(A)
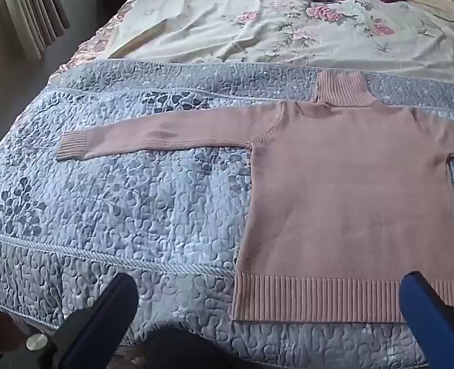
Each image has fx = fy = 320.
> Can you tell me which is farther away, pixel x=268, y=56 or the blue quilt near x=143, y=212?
Pixel x=268, y=56.
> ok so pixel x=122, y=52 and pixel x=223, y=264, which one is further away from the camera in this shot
Pixel x=122, y=52.
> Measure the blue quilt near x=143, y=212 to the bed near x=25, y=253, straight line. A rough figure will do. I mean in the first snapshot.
0.27 metres.
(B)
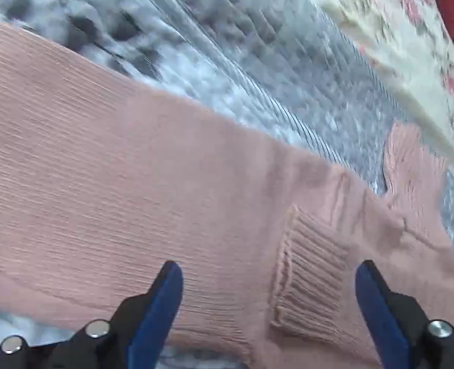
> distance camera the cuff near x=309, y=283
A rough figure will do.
0.22 metres.
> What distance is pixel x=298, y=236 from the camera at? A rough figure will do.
0.22 metres.
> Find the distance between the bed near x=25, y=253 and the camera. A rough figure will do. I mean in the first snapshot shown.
0.54 metres.
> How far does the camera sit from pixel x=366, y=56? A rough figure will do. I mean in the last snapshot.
0.35 metres.
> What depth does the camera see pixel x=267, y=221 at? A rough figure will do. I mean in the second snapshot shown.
0.21 metres.
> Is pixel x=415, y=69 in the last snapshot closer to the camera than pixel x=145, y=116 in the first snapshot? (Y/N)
Y.
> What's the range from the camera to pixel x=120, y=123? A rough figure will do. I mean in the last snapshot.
0.16 metres.
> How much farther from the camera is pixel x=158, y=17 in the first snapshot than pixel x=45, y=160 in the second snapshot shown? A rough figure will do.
0.96 metres.
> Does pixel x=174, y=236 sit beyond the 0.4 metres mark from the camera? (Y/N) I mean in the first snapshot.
Y.
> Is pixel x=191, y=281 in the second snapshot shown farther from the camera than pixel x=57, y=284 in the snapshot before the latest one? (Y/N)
N.
